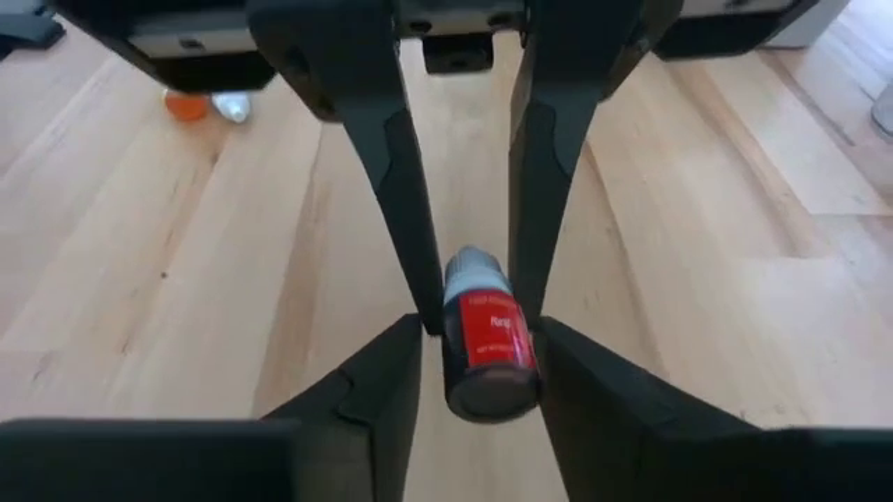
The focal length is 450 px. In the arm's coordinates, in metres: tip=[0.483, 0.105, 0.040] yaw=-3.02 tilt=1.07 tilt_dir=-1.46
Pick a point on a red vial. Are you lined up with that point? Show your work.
Red vial: pixel (487, 342)
Spot straight below the gripper: (486, 330)
Error right in the image ≈ -0.003 m
Error up in the image ≈ -0.013 m
Image right, in the arm's axes = (cos(yaw), sin(yaw)) = (cos(-3.02), sin(-3.02)) = (-0.993, -0.121)
Image up, in the arm's axes = (-sin(yaw), cos(yaw)) = (0.121, -0.993)
Move = error right · image right + error up · image up = -0.003 · (-0.993, -0.121) + (-0.013) · (0.121, -0.993) = (0.001, 0.013) m
Goal = tip + move = (0.483, 0.105) + (0.001, 0.013) = (0.484, 0.118) m
Length of the move = √(0.001² + 0.013²) = 0.013 m
Lined up (within 0.02 m)? 0.013 < 0.02, so yes
